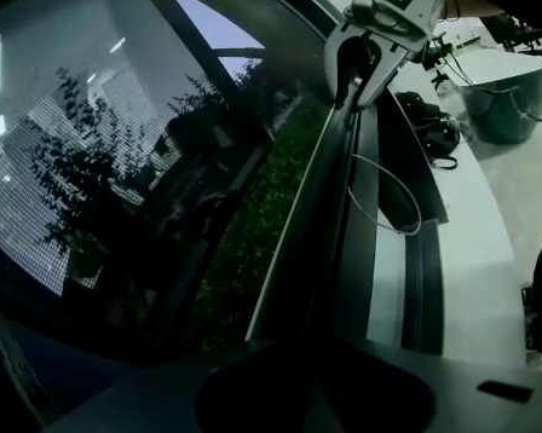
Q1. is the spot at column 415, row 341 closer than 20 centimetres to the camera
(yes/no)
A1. No

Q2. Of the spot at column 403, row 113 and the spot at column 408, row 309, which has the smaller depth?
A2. The spot at column 403, row 113

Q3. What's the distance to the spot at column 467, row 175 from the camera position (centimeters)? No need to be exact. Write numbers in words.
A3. Sixty-one centimetres

